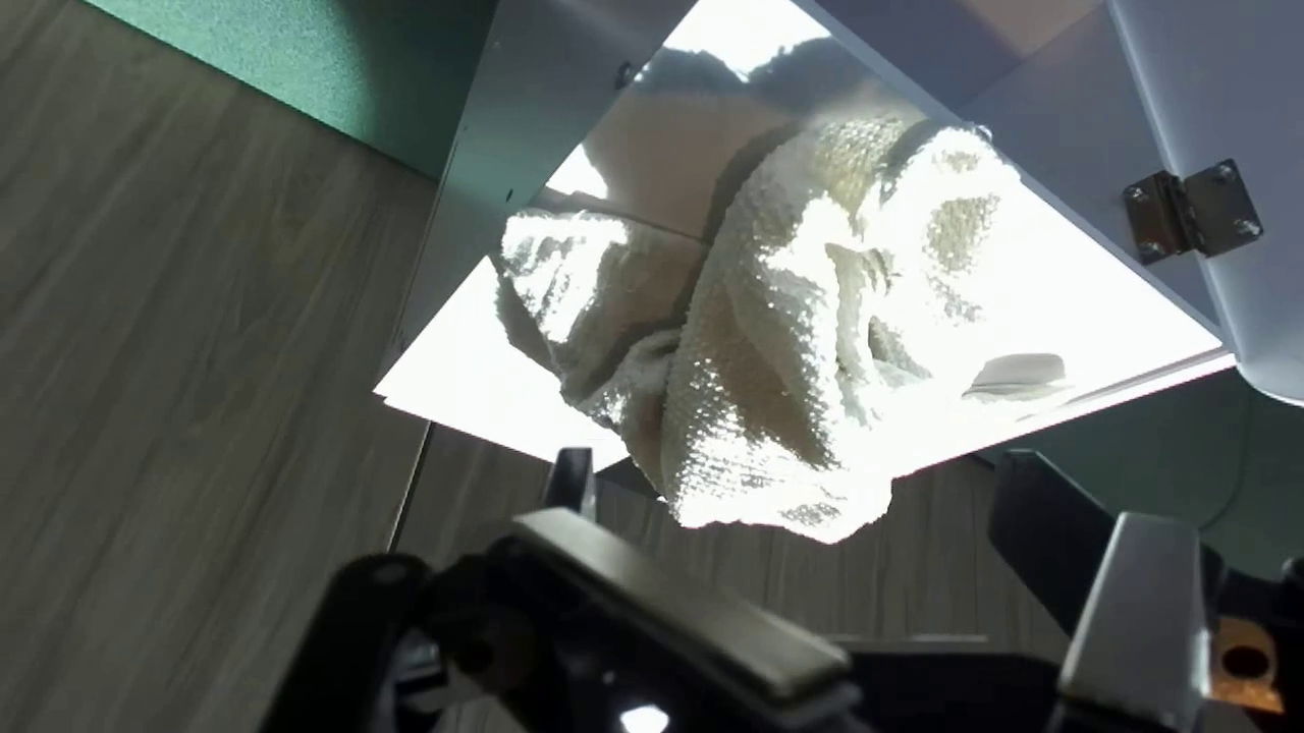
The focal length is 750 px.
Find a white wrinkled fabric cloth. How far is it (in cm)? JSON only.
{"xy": [776, 385], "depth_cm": 26.3}
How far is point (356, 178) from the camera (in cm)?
88.4
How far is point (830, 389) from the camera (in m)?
0.237
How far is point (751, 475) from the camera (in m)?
0.305
